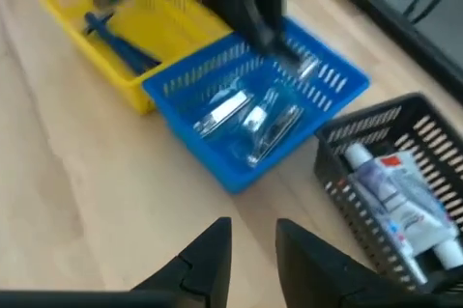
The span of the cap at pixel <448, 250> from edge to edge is 1.9 cm.
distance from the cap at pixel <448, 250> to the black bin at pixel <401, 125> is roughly 11.2 cm
